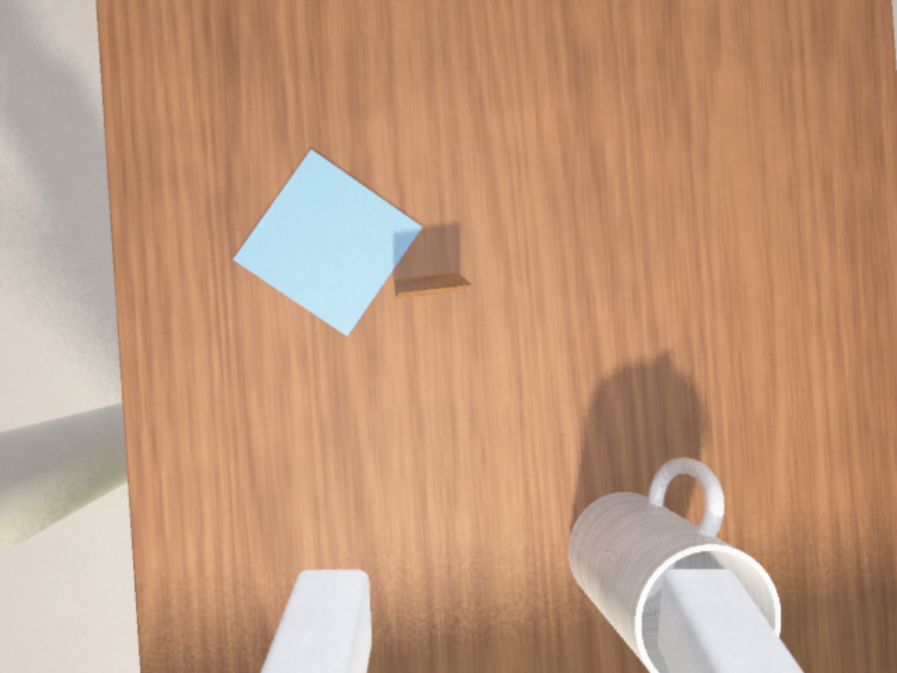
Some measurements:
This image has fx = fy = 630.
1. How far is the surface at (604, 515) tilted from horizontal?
90°.
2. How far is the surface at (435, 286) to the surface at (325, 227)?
9.1 cm.
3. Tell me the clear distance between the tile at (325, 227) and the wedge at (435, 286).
0.4 cm.
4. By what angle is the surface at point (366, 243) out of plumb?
90°.
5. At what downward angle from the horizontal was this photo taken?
84°.
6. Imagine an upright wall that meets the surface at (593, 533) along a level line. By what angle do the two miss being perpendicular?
90°.
